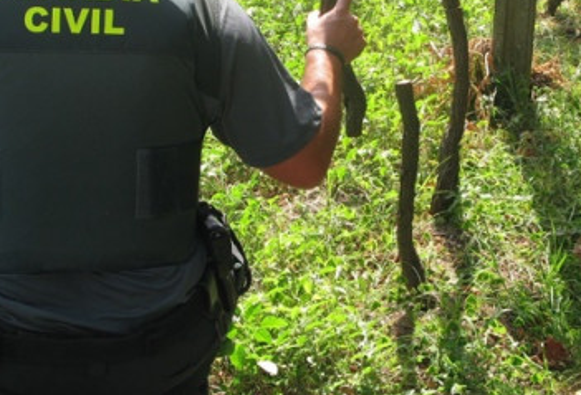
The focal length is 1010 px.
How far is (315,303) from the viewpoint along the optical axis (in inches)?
131

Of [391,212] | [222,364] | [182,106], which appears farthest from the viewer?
[391,212]

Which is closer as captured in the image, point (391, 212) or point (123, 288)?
point (123, 288)

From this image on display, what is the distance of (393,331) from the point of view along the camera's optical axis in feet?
11.2

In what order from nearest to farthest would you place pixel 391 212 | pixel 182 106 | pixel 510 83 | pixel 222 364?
pixel 182 106 → pixel 222 364 → pixel 391 212 → pixel 510 83

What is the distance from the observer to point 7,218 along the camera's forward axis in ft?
7.85

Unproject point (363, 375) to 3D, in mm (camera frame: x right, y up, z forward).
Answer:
(221, -534, 3091)

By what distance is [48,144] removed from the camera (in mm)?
2336

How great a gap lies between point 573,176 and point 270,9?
85.5 inches

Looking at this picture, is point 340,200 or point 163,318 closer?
point 163,318

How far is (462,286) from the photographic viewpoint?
361cm

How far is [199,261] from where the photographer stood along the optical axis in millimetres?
2669

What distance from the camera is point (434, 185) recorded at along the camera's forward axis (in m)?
4.16

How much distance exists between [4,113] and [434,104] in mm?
2773

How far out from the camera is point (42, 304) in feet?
8.04

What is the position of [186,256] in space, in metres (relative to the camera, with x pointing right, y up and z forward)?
(-0.26, -0.15, 2.62)

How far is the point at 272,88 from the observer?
2.50 metres

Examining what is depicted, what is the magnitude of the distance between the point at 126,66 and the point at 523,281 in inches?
74.0

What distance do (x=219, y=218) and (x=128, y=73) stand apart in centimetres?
59

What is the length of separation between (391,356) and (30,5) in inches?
63.3

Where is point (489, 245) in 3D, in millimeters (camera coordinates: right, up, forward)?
(754, -183, 3829)

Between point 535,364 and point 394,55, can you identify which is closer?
point 535,364

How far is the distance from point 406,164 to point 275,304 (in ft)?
2.11
